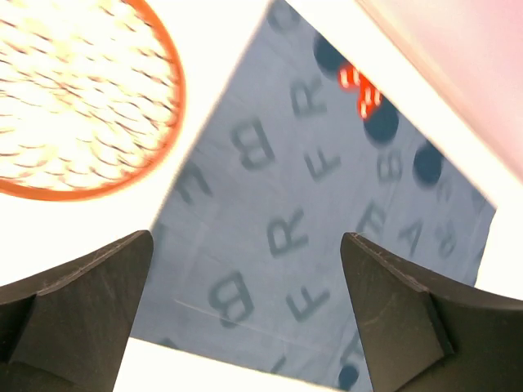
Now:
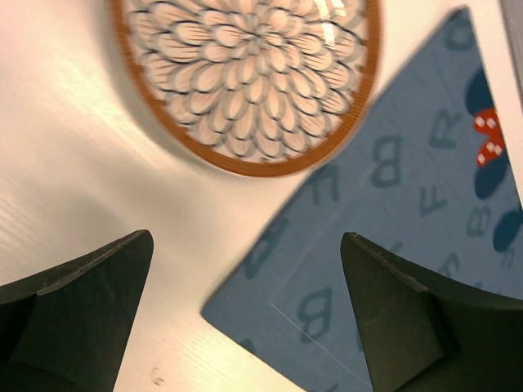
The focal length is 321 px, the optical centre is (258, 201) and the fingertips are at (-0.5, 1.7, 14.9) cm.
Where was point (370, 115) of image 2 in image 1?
[217, 111]
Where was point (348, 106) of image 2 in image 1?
[176, 115]
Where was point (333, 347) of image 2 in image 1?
[265, 325]
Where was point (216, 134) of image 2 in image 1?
[55, 176]
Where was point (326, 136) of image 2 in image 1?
[161, 146]
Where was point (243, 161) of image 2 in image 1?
[85, 190]
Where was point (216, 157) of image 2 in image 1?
[56, 195]
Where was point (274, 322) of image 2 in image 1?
[187, 316]
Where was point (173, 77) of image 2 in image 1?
out of view
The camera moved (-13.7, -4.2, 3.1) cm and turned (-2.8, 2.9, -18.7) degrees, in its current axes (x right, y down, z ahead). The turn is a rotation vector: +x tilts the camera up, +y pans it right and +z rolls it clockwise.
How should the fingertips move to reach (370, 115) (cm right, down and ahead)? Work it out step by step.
Match in image 1: (217, 111)
Lens distortion: small
Without the rotation = (217, 111) rotated by (2.8, -2.9, 18.7) degrees = (234, 82)
Disparity in x = 234 − 370 = -136 px
Pixels from centre = 234 − 258 = -24 px
Depth = (focal length × move right − pixels from centre × move ahead) ÷ disparity = (321 × (-13.7) − (-24) × 3.1) ÷ (-136) = (-4397.7 − (-74.4)) ÷ (-136) = -4323.3 ÷ (-136) = 31.8 cm
Right of the camera = (x − centre x) × depth ÷ focal length = (370 − 258) × 31.8 ÷ 321 = 11.1 cm
Down from the camera = (y − centre y) × depth ÷ focal length = (115 − 201) × 31.8 ÷ 321 = -8.5 cm
From the fingertips = (right, down, depth) − fingertips = (11.1, -8.5, 31.8) − (-0.5, 1.7, 14.9) = (11.6, -10.2, 16.9) cm
If I closed now, would that point be between the fingertips? no
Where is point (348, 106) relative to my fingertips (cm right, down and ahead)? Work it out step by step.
Match in image 1: (176, 115)
Lens distortion: small
Without the rotation = (176, 115) rotated by (2.8, -2.9, 18.7) degrees = (193, 72)
Disparity in x = 193 − 348 = -155 px
Pixels from centre = 193 − 258 = -65 px
Depth = (focal length × move right − pixels from centre × move ahead) ÷ disparity = (321 × (-13.7) − (-65) × 3.1) ÷ (-155) = (-4397.7 − (-201.5)) ÷ (-155) = -4196.2 ÷ (-155) = 27.1 cm
Right of the camera = (x − centre x) × depth ÷ focal length = (348 − 258) × 27.1 ÷ 321 = 7.6 cm
Down from the camera = (y − centre y) × depth ÷ focal length = (106 − 201) × 27.1 ÷ 321 = -8.0 cm
From the fingertips = (right, down, depth) − fingertips = (7.6, -8.0, 27.1) − (-0.5, 1.7, 14.9) = (8.1, -9.7, 12.2) cm
If I closed now, would that point be between the fingertips? no
